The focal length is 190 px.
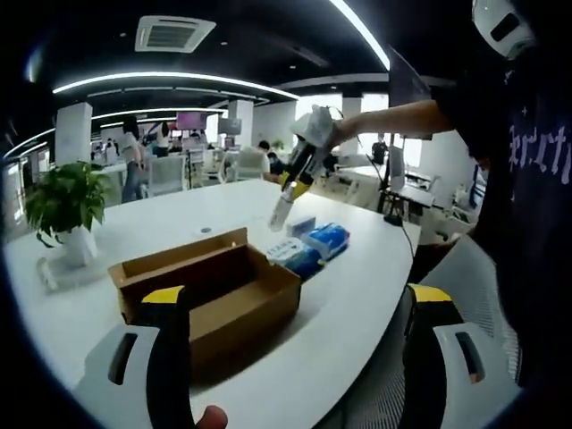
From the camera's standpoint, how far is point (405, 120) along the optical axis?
0.315m

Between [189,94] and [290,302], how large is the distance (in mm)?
6649

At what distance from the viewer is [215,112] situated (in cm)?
608.7

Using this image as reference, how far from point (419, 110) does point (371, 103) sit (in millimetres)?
5218

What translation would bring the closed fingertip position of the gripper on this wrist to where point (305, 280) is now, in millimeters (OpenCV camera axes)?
(28, 121, 301)

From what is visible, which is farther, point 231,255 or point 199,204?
point 199,204

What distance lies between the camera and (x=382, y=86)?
3871mm

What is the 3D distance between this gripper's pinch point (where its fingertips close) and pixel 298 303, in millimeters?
234

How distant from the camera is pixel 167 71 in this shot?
2.529 m

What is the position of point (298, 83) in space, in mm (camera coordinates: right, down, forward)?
(106, -3516, 4569)

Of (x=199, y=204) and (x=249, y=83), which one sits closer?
(x=199, y=204)

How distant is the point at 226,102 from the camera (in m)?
6.022

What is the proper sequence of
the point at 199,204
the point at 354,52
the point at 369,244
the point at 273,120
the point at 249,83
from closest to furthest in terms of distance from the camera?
the point at 369,244, the point at 199,204, the point at 354,52, the point at 249,83, the point at 273,120

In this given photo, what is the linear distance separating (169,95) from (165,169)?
183.39 inches

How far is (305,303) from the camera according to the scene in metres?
0.354

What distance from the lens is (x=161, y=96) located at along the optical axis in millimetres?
4001

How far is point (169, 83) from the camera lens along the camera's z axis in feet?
11.261

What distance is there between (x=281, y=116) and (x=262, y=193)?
226.91 inches

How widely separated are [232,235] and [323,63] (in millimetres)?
4802

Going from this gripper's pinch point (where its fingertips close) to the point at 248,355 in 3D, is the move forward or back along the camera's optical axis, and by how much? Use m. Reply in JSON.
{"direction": "forward", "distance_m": 0.103}

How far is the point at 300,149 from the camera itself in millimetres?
404

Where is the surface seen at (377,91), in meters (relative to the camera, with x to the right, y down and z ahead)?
(2.264, -3.149, 4.100)

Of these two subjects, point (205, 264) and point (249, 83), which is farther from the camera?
point (249, 83)

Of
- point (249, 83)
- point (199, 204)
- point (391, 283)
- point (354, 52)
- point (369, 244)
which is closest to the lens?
point (391, 283)

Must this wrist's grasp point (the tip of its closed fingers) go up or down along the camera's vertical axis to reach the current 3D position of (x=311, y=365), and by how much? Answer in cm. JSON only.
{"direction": "down", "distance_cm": 19.5}

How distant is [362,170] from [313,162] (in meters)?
2.417

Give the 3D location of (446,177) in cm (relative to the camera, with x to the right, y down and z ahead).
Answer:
(385.9, -76.3, 363.0)
